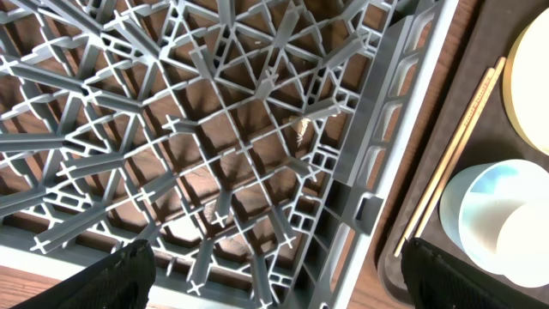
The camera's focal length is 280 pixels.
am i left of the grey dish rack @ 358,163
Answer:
Yep.
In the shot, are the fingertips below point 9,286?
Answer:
Nope.
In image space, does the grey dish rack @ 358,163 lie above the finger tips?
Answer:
Yep.
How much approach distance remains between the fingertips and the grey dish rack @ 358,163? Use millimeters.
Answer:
About 153 millimeters.
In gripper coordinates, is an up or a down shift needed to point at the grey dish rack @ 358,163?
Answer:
Down.
